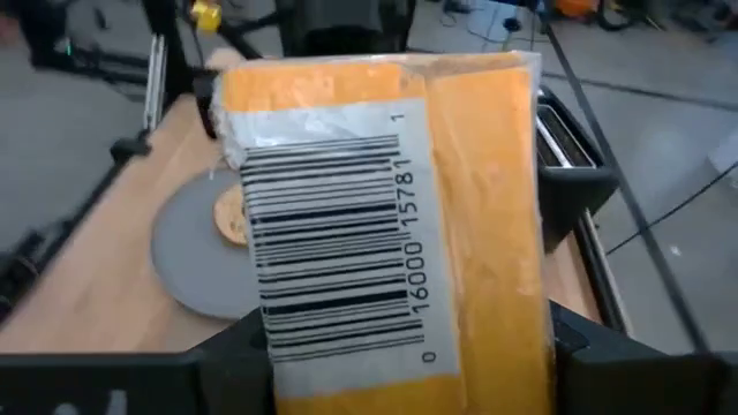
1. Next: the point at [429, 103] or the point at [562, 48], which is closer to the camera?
The point at [429, 103].
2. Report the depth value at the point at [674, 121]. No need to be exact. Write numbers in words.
Two hundred fifty-nine centimetres.
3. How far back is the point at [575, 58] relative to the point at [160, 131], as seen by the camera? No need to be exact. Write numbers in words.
Two hundred thirty-seven centimetres.
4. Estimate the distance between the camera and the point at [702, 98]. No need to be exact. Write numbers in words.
Two hundred eighty-five centimetres.
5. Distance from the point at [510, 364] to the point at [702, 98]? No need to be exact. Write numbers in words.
Three hundred eighty-eight centimetres.
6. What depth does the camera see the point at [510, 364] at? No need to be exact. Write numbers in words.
Six centimetres.
